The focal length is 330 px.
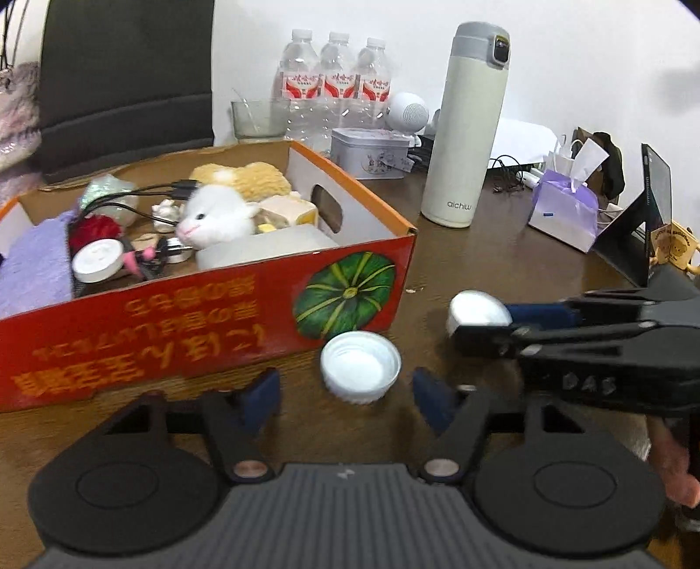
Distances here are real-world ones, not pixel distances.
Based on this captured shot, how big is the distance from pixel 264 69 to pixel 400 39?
0.253 m

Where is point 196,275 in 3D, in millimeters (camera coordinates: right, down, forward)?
(-61, -7, 121)

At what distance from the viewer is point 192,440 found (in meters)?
0.130

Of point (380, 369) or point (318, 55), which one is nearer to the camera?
point (380, 369)

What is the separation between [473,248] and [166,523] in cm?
32.6

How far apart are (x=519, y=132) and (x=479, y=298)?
591 millimetres

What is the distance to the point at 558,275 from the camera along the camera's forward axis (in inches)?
11.56

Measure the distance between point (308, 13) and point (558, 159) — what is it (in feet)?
1.791

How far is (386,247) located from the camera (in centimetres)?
16.0

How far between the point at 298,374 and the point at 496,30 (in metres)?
0.336

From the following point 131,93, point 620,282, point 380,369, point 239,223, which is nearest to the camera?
point 380,369

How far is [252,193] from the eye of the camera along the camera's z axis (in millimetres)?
267

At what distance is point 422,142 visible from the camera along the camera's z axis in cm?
56.9

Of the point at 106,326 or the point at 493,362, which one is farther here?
the point at 493,362

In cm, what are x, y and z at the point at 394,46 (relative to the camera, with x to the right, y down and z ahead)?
(8.4, -44.2, 46.2)

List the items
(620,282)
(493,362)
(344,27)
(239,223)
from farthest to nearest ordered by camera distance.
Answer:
(344,27)
(620,282)
(239,223)
(493,362)

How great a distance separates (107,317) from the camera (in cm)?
11.1

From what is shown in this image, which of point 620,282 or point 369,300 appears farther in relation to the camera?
point 620,282

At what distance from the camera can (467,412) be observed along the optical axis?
82mm

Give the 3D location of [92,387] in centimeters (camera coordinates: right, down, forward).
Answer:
(-13.4, 5.0, 12.8)

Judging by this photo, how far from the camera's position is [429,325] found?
21.6 cm

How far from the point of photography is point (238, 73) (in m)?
0.404

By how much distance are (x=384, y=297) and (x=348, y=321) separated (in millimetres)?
25
